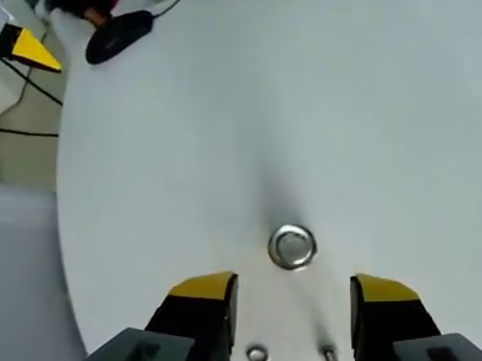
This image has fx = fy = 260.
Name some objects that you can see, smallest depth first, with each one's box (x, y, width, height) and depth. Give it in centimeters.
- round metal cap: [268, 224, 48, 46], 19.5 cm
- black computer mouse: [86, 10, 67, 55], 27.3 cm

